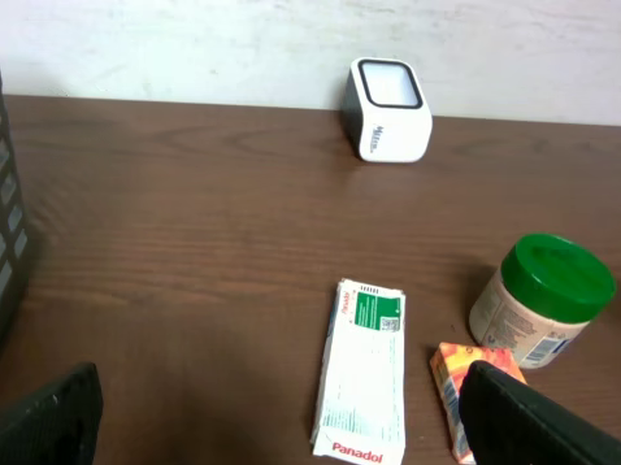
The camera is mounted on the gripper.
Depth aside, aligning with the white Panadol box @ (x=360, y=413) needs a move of 4.9 centimeters to the right and 13.8 centimeters down.
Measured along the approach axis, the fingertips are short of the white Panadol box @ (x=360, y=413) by 11.1 centimeters.
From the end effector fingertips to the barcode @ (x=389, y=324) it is 23.2 centimeters.
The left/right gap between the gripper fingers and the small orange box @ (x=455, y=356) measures 12.0 centimeters to the right.
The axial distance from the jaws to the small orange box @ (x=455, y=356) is 15.1 centimeters.
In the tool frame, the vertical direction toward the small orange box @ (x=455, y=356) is down.
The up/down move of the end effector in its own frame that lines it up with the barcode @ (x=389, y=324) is 12.3 centimeters down.
